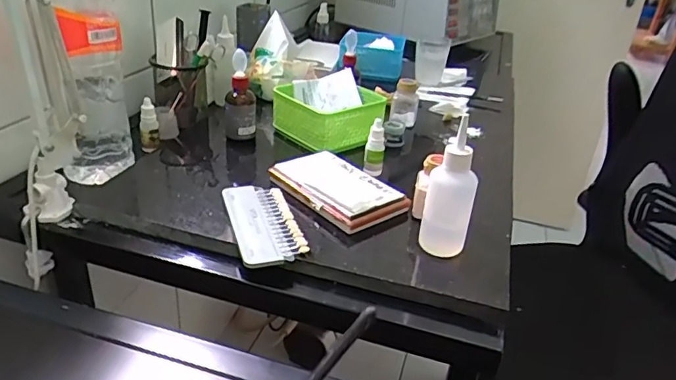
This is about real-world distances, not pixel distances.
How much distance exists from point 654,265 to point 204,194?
3.220 ft

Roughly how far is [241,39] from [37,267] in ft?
2.355

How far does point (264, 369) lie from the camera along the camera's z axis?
1.596 feet

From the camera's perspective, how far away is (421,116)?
958 mm

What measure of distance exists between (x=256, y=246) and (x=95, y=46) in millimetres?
309

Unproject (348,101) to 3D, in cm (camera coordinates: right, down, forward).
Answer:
(1.6, -14.2, 83.8)

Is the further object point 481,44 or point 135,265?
point 481,44

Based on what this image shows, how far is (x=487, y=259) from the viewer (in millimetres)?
556

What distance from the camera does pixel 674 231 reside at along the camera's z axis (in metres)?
1.040

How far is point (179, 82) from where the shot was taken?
2.651 feet

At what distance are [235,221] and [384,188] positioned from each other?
178 millimetres

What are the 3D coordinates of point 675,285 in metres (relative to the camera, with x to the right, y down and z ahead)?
(0.676, 0.192, 1.049)

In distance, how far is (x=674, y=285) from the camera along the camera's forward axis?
1053 millimetres

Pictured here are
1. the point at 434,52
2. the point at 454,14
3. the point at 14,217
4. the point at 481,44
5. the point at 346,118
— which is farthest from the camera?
the point at 481,44

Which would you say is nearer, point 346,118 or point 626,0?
point 346,118

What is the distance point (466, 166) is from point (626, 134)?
73.9cm

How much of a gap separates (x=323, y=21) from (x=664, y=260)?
3.183ft

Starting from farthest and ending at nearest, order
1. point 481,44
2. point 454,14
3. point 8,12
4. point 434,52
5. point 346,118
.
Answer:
1. point 481,44
2. point 454,14
3. point 434,52
4. point 346,118
5. point 8,12

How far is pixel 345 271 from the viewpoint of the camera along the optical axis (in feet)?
1.695

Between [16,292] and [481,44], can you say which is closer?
[16,292]

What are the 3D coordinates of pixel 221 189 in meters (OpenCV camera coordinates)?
(-0.140, 0.000, 0.626)

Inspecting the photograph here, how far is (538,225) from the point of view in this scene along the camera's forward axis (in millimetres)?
2268

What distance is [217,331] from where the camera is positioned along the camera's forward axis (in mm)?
859
